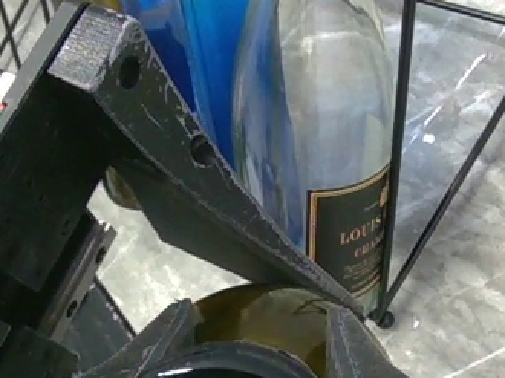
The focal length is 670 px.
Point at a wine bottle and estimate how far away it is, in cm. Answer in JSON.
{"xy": [316, 77], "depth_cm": 29.6}
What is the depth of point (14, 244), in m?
0.160
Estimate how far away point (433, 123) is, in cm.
42.4
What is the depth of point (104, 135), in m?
0.162
